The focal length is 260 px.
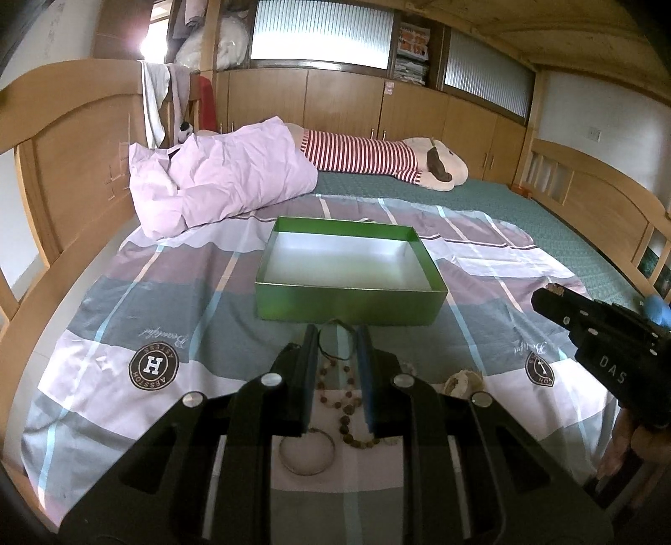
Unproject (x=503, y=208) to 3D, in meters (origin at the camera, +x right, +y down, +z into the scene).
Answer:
(0.782, -0.267, 0.994)

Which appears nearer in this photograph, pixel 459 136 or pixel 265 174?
pixel 265 174

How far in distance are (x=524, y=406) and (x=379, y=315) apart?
0.905ft

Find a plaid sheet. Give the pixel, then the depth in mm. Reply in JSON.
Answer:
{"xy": [126, 302], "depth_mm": 341}

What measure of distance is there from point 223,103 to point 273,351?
48.21 inches

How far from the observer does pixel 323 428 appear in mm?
247

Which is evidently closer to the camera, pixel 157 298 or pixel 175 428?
pixel 175 428

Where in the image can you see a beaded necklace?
(341, 402)

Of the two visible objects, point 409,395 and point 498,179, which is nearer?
point 409,395

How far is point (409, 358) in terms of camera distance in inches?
13.32

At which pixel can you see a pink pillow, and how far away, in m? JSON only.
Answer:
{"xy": [222, 176], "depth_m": 0.581}

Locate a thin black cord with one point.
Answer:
[333, 356]

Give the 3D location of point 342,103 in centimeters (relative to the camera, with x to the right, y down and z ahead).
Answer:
(3.1, -80.3, 109.0)

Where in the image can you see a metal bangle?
(307, 455)

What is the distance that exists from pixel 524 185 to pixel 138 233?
2.034 meters

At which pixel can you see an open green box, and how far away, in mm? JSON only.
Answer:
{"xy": [350, 308], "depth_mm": 358}

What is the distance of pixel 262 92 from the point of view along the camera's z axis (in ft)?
3.293

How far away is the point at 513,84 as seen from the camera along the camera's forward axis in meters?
1.048

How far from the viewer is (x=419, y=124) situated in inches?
46.63

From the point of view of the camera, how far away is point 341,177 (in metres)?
0.986

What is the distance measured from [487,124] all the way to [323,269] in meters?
1.471

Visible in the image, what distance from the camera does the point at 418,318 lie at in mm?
379

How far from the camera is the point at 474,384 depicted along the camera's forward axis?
28.1cm
